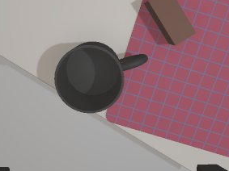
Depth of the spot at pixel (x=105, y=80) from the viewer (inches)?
roughly 14.7 in

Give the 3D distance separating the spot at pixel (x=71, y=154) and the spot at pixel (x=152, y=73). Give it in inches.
roughly 46.5 in

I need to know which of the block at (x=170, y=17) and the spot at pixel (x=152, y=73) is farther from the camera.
the spot at pixel (x=152, y=73)

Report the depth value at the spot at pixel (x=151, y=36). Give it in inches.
roughly 14.3 in

